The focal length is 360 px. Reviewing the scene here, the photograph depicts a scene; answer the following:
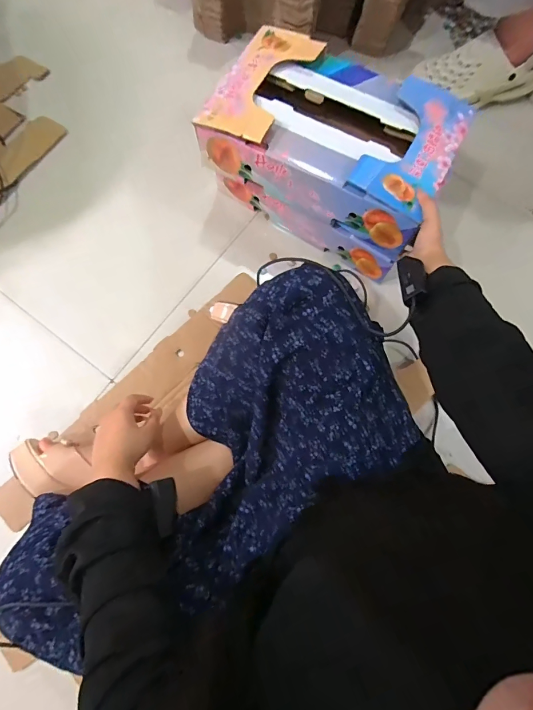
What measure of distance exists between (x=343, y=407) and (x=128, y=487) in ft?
0.92

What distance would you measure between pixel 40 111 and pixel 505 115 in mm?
1066

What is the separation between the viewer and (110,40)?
879 millimetres

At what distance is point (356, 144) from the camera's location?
574 millimetres

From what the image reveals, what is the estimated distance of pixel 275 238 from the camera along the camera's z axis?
2.483ft

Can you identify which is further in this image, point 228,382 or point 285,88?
point 285,88

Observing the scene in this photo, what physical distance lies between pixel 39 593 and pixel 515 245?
0.98 metres

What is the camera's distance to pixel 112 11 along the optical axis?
91.4 cm

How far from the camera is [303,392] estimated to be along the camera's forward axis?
47.8cm

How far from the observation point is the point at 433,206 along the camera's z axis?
21.05 inches

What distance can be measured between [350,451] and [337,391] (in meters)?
0.08

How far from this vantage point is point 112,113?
823 mm

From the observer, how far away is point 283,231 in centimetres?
74.8

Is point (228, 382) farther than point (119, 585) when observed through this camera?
Yes

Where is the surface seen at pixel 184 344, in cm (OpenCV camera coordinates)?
(-15.8, -1.9, 69.2)

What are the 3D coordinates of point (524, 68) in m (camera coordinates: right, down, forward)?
(0.535, -0.595, 0.748)

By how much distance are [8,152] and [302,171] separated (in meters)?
0.66

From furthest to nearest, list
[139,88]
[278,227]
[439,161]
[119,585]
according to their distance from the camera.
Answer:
[139,88] > [278,227] > [439,161] > [119,585]

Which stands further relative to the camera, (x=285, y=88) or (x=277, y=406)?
(x=285, y=88)

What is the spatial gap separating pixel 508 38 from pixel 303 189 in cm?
54.2

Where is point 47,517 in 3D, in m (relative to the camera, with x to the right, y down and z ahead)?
(-0.288, 0.213, 0.472)

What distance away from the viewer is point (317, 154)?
0.57 m

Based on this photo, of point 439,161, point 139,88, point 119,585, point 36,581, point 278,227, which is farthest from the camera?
point 139,88
